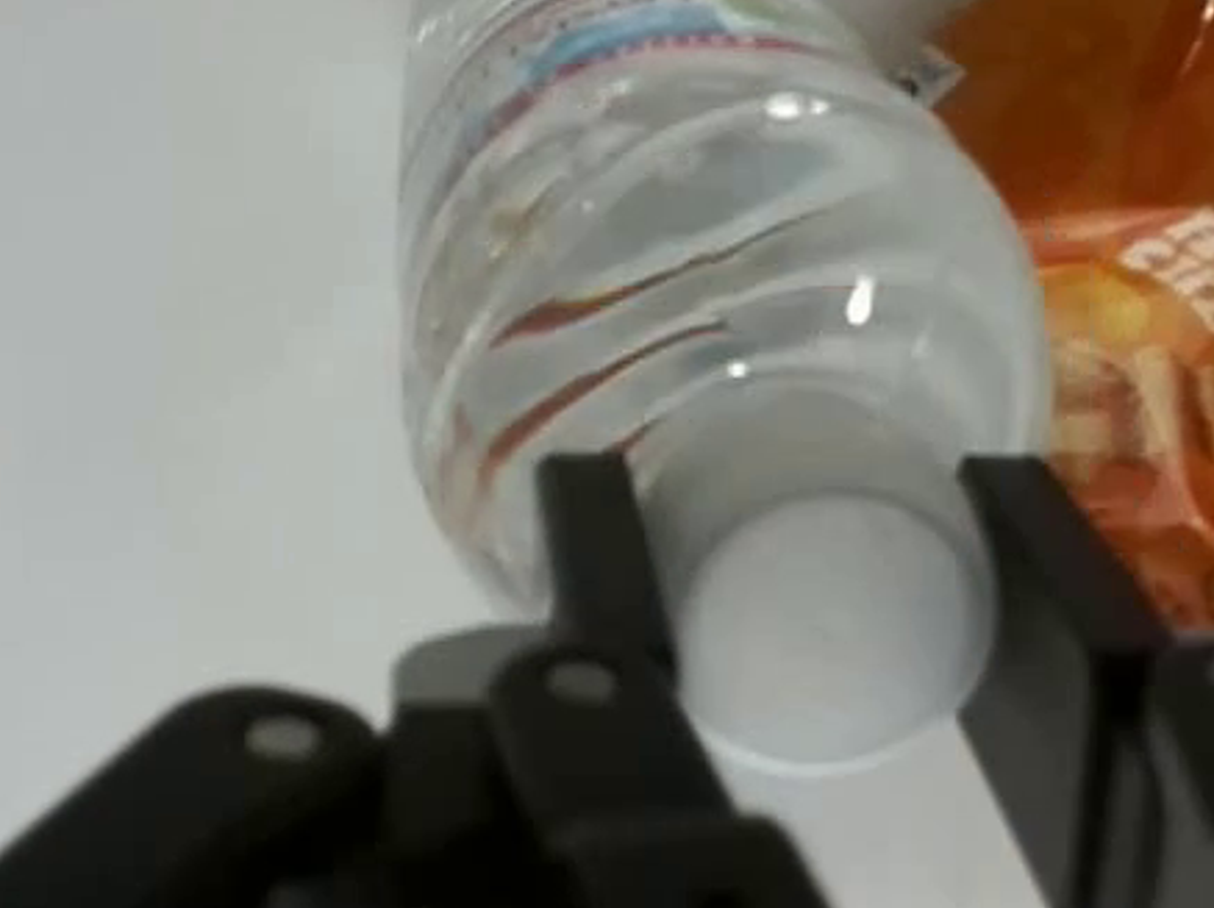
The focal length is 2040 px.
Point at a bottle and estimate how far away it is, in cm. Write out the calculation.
Pixel: (687, 190)
Endpoints: (398, 331), (1043, 331)
Span in pixels = 1043 − 398 = 645 px
Physical span ≈ 6.3 cm
Depth = focal length × physical span / span in pixels = 2040 × 6.3 / 645 = 19.9 cm
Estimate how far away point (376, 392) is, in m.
0.369
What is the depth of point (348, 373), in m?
0.367
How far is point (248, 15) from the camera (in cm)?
34.4
